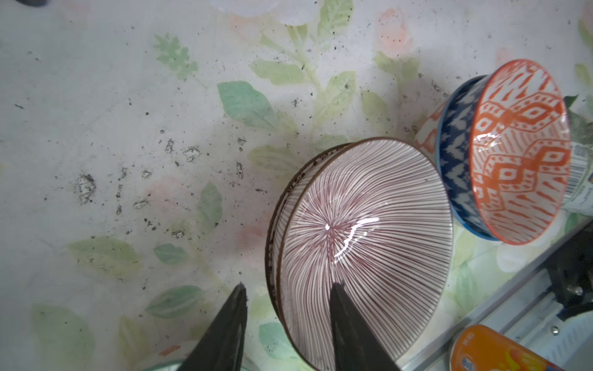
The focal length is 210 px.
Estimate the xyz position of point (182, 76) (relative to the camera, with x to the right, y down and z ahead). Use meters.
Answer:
(-0.080, -0.071, 0.156)

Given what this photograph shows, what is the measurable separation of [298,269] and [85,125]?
0.553 feet

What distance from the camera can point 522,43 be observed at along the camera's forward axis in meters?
0.251

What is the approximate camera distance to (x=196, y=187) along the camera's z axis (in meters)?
0.156

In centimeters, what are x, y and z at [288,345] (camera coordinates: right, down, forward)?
(0.0, 12.8, 17.0)

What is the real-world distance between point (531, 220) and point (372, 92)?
0.154m

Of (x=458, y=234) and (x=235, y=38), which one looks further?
(x=458, y=234)

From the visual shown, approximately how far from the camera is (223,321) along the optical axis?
0.231 ft

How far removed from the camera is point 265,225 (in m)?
0.168

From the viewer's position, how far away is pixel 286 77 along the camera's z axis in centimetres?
17.6

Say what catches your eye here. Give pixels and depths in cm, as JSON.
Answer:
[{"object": "blue-patterned bowl", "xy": [457, 161], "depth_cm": 13.1}]

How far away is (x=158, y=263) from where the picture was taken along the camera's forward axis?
14.9 centimetres

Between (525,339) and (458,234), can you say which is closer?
(458,234)

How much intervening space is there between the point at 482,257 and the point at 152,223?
0.321 m

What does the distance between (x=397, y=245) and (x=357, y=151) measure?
78 mm

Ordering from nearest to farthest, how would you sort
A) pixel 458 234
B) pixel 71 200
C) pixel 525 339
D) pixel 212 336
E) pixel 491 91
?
1. pixel 212 336
2. pixel 71 200
3. pixel 491 91
4. pixel 458 234
5. pixel 525 339

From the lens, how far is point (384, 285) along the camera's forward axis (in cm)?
14.6

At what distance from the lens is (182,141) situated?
0.155 m
